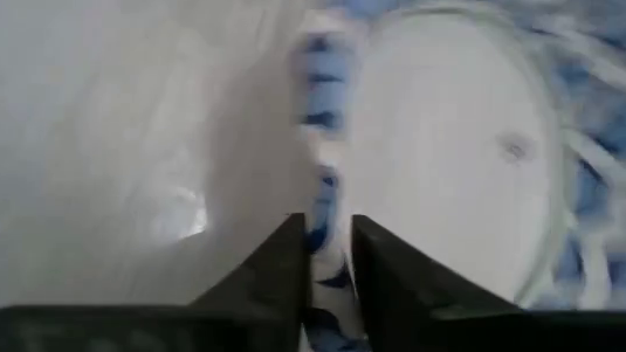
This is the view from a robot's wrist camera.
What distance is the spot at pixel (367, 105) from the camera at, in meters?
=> 0.146 m.
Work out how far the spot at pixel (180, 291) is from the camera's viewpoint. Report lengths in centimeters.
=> 12.6 cm.
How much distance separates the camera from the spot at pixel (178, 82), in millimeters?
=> 136 mm.
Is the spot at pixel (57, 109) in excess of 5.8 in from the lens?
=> No.
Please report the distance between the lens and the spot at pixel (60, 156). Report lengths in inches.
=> 4.5 in.
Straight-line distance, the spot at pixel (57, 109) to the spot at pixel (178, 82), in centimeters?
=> 4.1 cm.
